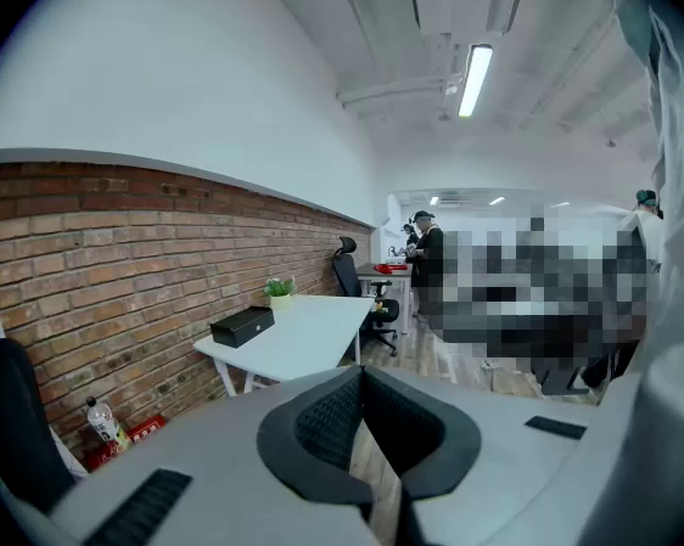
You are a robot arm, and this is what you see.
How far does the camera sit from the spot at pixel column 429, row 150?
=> I'd estimate 2754mm.
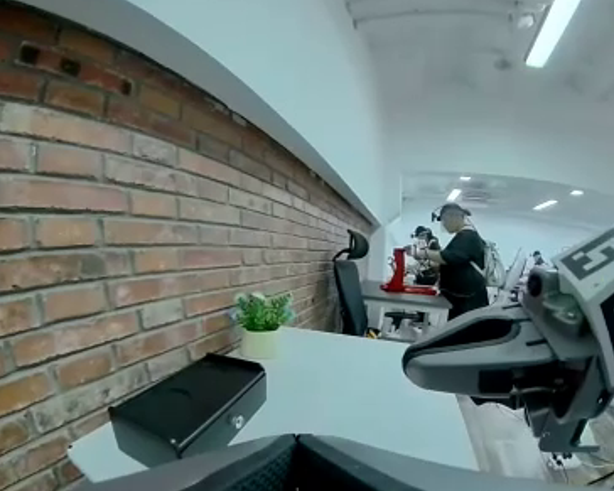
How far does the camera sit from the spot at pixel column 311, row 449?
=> I'd estimate 78mm.
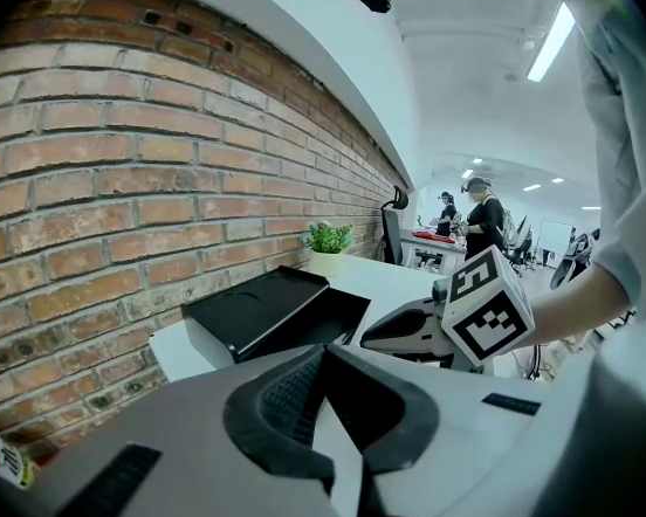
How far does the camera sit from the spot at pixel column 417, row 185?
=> I'd estimate 2634mm.
